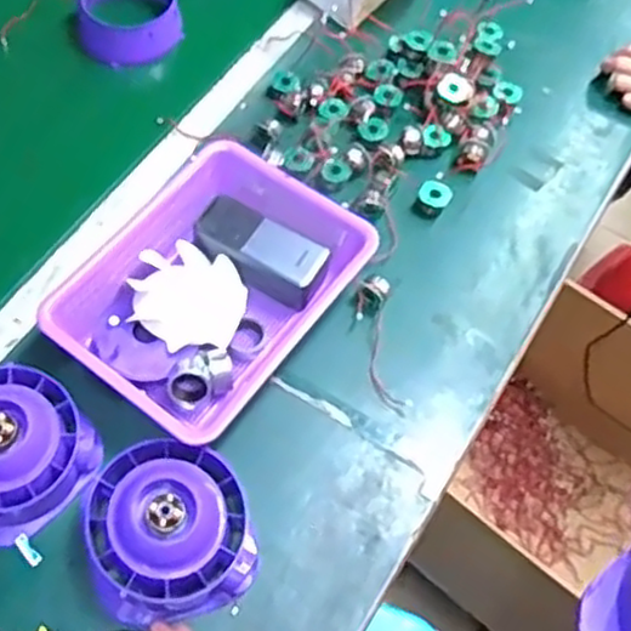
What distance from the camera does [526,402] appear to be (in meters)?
1.51

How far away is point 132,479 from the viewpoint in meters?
0.62

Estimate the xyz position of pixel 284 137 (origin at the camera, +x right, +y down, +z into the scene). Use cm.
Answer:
(-3.8, -19.4, 86.3)

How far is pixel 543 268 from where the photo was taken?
2.698ft

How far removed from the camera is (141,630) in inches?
23.89

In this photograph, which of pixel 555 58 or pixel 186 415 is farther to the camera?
pixel 555 58

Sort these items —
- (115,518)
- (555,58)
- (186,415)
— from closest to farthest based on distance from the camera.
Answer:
(115,518) < (186,415) < (555,58)

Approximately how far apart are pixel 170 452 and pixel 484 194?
0.44 metres

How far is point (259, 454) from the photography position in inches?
28.03

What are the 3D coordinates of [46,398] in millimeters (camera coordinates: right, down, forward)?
(-233, 72, 656)

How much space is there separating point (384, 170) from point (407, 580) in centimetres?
81.1

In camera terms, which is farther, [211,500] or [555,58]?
[555,58]

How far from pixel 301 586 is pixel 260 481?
94 millimetres

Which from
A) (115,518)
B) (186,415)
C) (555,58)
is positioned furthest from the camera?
(555,58)

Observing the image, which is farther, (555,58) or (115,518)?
(555,58)

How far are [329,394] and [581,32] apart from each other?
0.57 m

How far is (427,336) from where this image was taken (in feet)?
2.56

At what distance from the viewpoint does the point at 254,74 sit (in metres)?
0.92

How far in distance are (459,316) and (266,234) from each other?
20.1 centimetres

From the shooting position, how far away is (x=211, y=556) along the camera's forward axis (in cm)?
61.0

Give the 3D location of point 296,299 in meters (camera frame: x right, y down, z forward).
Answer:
(-0.022, -0.016, 0.755)

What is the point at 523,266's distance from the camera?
0.82 meters

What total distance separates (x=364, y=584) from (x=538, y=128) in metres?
0.53
